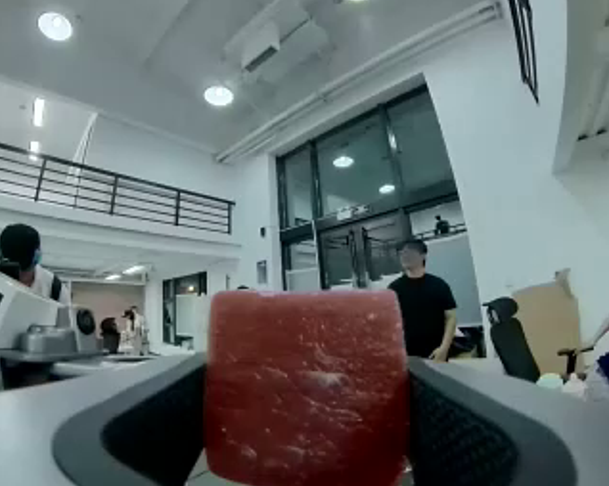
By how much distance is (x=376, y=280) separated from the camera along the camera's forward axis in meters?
4.614

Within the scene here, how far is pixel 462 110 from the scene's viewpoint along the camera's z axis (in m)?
3.539

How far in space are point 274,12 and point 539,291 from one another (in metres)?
5.197

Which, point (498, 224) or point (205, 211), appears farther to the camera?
point (205, 211)

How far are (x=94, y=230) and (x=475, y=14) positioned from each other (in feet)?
22.610

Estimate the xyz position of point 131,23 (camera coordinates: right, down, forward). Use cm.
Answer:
(-314.6, -382.8, 388.7)

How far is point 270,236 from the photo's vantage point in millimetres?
5899

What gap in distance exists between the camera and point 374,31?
4.366 meters

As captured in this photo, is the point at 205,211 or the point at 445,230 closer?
the point at 445,230

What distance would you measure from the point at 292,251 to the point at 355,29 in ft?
14.825

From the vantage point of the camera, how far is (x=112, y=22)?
12.230ft

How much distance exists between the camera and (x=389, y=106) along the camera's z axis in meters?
4.777

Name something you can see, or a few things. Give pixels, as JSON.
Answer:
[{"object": "meat", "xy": [305, 389]}]

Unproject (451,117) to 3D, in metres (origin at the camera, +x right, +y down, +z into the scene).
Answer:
(2.124, -1.797, 3.661)

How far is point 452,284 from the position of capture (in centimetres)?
380.4

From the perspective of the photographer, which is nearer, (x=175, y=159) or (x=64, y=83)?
(x=64, y=83)

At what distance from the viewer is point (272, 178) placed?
244.14 inches

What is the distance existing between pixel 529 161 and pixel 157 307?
10430 millimetres
